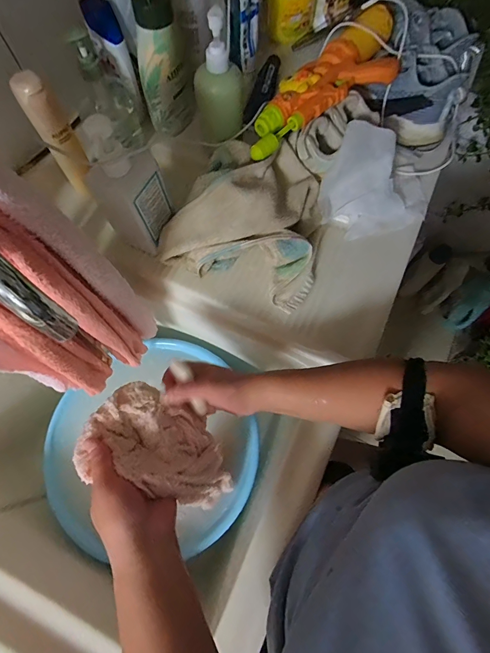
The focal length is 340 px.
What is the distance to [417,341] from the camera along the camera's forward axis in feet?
5.511

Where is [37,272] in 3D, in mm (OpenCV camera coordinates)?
(-166, -44, 274)

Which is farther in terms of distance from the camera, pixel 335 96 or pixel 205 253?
pixel 335 96

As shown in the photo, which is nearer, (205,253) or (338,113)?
(205,253)

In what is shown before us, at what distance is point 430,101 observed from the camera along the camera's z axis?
0.529 m

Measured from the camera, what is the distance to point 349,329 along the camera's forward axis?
1.549ft

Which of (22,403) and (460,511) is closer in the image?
(460,511)

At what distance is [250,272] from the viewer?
20.25 inches

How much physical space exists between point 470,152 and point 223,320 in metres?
0.995

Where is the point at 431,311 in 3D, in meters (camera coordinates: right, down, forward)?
(0.864, -0.069, 1.579)

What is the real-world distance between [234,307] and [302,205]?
17.6 centimetres

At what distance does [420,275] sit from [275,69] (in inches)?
45.85

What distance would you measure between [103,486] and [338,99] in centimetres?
59.8

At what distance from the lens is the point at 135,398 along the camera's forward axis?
0.368 m

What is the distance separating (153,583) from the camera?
11.28 inches

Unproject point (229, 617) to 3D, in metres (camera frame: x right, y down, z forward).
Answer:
(-0.018, 0.344, 0.403)

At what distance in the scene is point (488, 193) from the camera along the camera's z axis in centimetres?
111.7

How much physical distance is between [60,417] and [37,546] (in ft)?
0.630

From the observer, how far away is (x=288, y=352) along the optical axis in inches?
20.79

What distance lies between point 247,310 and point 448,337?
1452 mm

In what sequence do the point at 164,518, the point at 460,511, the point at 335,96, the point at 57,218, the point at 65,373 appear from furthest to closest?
the point at 335,96, the point at 65,373, the point at 164,518, the point at 57,218, the point at 460,511

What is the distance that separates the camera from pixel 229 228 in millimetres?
467

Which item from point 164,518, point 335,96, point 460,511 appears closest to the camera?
point 460,511
